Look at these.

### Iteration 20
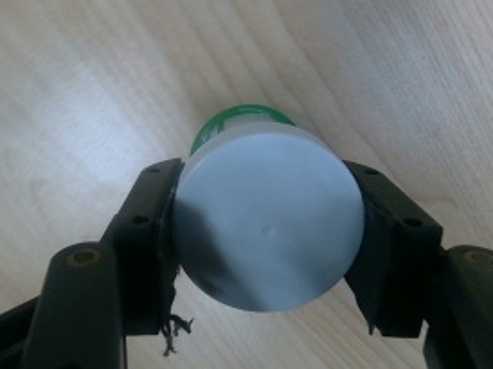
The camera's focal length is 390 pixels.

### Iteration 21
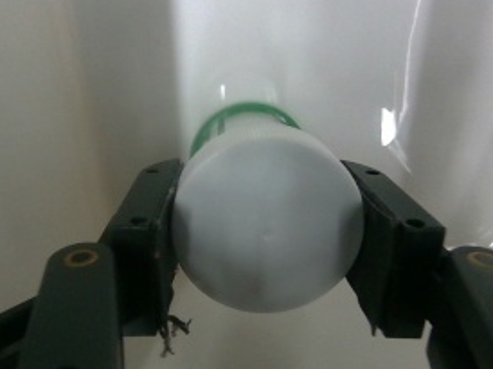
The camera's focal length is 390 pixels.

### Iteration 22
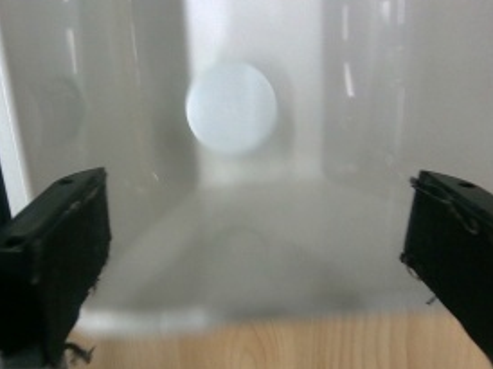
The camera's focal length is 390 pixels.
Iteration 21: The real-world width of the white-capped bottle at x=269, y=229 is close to 0.041 metres.
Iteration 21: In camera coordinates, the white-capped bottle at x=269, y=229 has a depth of 0.081 metres.
